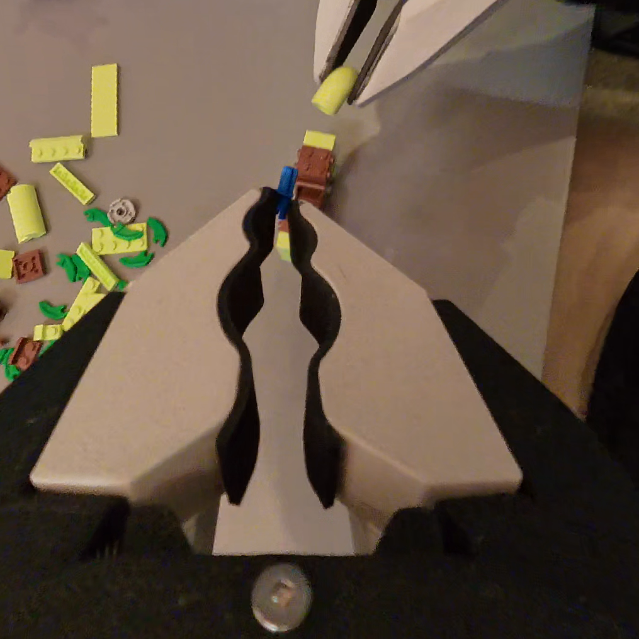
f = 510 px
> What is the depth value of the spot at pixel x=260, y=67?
11.5 in.
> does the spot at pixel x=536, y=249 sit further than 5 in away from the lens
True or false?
True.
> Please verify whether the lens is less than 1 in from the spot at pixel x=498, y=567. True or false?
False.
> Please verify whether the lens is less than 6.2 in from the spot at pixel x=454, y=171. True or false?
False.
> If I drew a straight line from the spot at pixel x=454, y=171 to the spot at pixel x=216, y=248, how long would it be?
8.4 in.
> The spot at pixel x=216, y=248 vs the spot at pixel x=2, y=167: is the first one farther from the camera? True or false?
False.
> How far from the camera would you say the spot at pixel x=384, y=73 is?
5.1 in.
